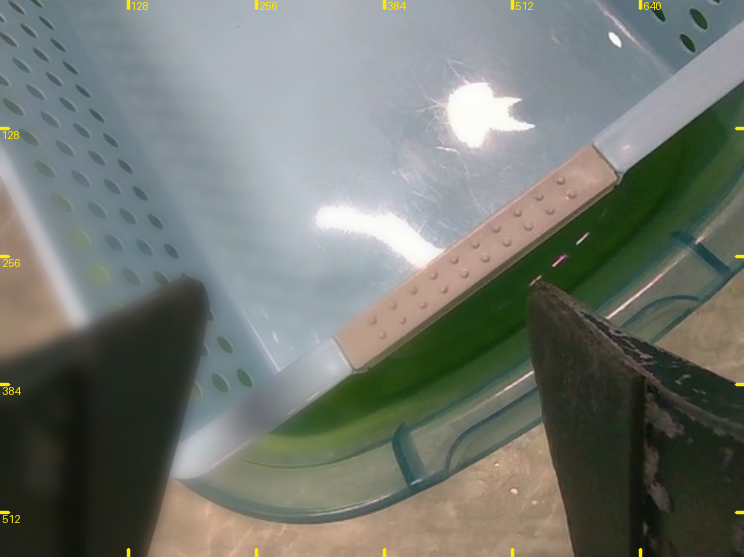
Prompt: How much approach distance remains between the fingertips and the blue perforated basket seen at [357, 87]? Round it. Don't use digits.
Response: Thirteen centimetres.

